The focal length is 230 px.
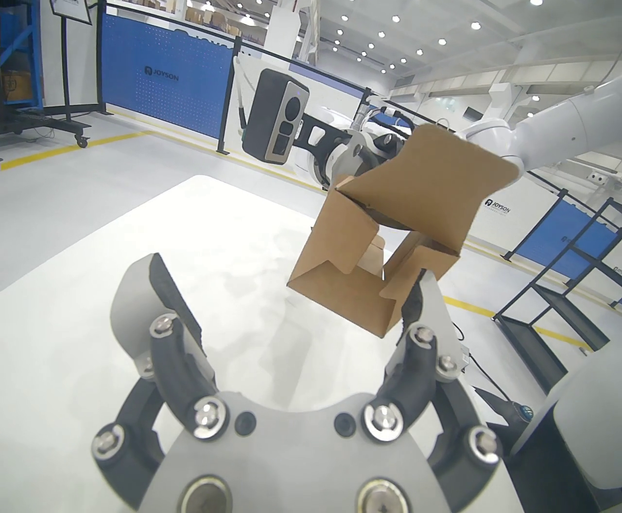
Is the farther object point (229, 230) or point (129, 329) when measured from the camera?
point (229, 230)

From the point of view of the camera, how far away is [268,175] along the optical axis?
279.9 centimetres

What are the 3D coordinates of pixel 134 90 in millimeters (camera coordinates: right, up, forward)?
(-1861, 1948, 2503)

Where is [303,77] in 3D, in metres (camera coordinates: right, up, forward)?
(0.063, 1.907, 2.348)

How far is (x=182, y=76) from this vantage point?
2.404m

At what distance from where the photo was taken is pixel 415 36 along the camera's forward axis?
13.759 feet

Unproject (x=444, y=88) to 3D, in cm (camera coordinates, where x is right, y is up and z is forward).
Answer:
(305.2, 357.2, 456.9)

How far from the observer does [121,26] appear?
213.6 centimetres

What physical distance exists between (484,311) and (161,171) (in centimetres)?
295.0

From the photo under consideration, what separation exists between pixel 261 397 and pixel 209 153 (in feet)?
10.117

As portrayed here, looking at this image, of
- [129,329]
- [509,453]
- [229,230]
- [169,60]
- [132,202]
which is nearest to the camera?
[129,329]

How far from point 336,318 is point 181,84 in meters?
3.196

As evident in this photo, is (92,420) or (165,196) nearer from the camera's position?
(92,420)

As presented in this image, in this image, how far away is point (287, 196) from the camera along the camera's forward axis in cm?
243.3

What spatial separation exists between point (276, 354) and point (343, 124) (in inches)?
11.61

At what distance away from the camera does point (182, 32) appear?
2.178 metres

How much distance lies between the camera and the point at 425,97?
16.050ft

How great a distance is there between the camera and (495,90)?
3837 mm

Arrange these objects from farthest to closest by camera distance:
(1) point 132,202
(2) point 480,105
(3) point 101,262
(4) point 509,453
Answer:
(2) point 480,105 > (1) point 132,202 > (4) point 509,453 > (3) point 101,262

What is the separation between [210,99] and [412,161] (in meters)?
3.162

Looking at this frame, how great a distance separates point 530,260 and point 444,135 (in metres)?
4.685

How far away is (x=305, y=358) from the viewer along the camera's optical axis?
0.921ft

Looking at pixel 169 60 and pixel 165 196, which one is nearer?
pixel 165 196
